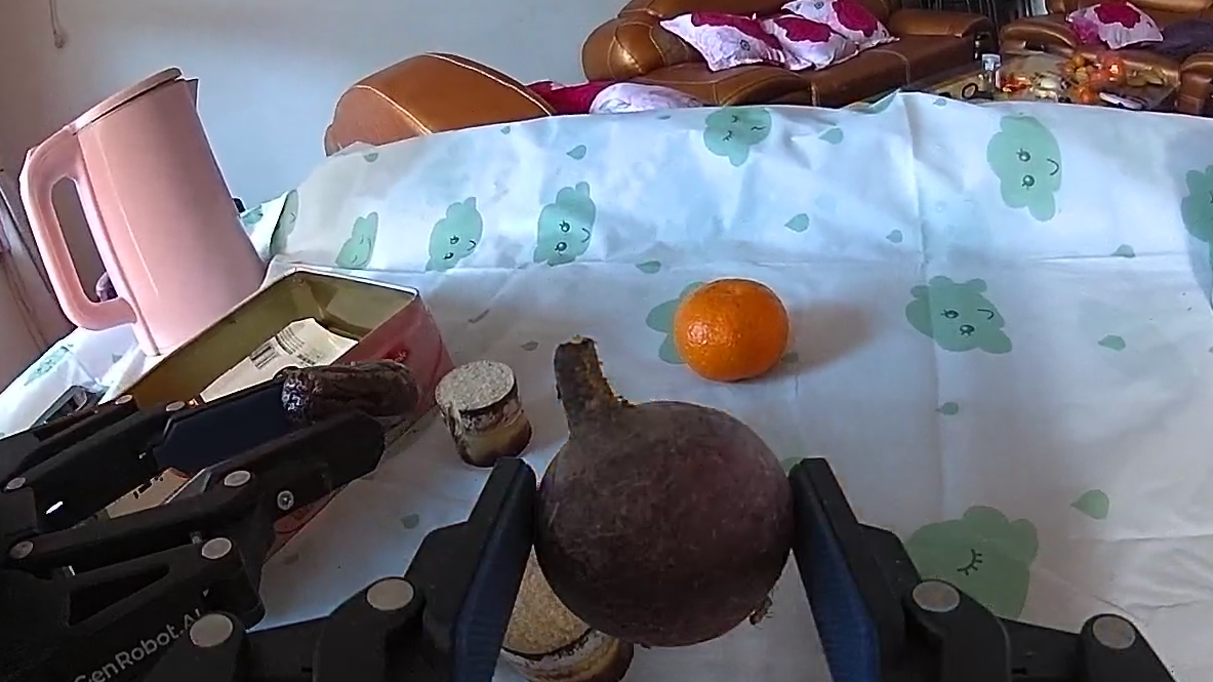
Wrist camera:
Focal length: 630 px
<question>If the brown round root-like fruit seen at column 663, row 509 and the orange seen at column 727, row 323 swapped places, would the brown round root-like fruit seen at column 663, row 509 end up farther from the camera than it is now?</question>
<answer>yes</answer>
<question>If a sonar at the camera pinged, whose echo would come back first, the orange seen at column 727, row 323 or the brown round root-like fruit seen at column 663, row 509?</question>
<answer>the brown round root-like fruit</answer>
